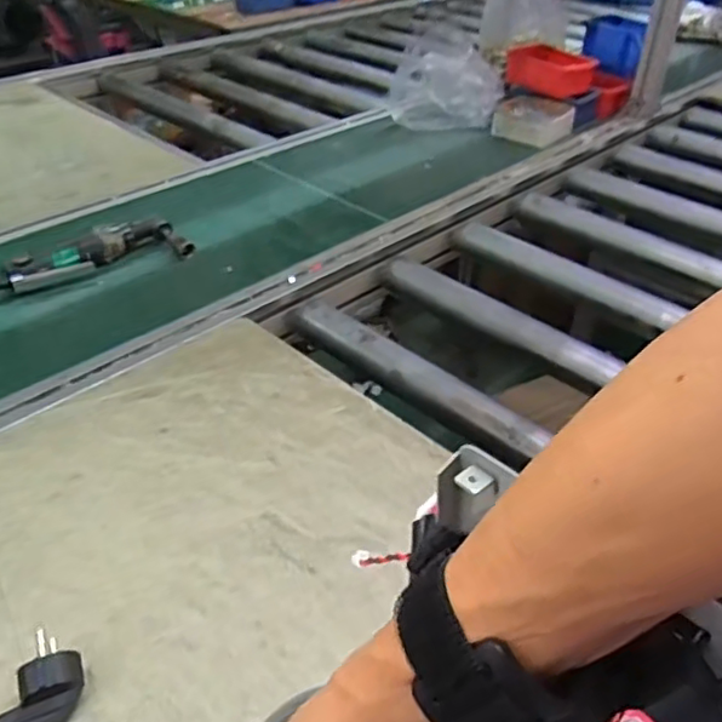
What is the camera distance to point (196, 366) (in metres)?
0.708

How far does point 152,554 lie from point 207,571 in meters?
0.046

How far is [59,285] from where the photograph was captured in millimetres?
827

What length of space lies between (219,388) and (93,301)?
224mm

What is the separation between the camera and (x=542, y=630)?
0.190 metres

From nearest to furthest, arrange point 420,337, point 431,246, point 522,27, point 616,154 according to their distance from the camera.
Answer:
point 431,246 < point 616,154 < point 522,27 < point 420,337

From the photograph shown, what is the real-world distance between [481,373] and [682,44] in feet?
3.625

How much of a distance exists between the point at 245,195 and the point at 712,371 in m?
0.931

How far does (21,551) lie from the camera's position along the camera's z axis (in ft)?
1.736

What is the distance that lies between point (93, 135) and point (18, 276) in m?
0.521

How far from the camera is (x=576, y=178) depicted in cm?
121.2

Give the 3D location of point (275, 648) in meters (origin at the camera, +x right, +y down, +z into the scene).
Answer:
(-0.057, 0.193, 0.475)

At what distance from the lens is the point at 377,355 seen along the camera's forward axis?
773 millimetres

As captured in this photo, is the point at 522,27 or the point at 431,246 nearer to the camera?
the point at 431,246

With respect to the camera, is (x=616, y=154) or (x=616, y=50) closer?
(x=616, y=154)

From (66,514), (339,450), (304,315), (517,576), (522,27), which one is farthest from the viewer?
(522,27)

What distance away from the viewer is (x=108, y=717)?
0.434 m

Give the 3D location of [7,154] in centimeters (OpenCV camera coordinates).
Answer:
(-56.1, -32.8, 112.4)

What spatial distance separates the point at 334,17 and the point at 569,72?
0.952m

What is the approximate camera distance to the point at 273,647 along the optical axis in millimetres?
476

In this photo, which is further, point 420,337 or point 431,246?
point 420,337

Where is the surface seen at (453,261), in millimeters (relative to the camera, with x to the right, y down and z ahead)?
(135, -146, 1033)

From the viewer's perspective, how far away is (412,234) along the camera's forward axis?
99.8 cm
